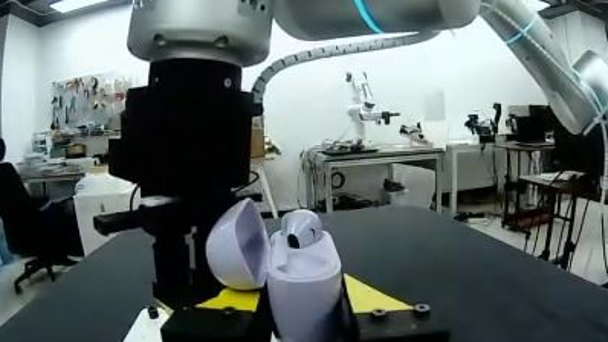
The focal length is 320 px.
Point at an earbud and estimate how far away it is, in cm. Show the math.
Location: (303, 229)
Edges: (284, 235), (319, 220)
Apparent span = √((319 − 284)² + (235 − 220)²) = 38 px
Actual span ≈ 1.4 cm
Distance = focal length × actual span ÷ apparent span = 320 × 1.4 ÷ 38 = 11.8 cm
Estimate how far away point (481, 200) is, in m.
3.37
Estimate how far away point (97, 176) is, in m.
1.92
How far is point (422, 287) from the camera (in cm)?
34.6
